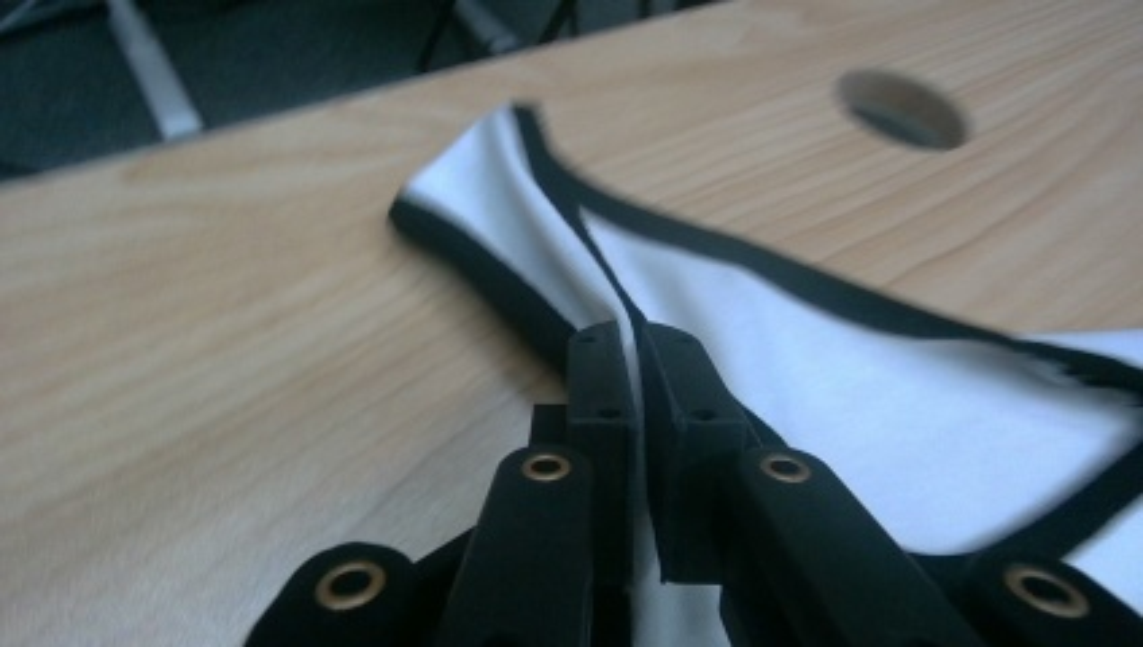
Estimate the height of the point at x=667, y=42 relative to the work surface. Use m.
About 0.000 meters
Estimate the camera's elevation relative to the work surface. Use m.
About 0.110 meters
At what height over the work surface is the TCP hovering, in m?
About 0.015 meters
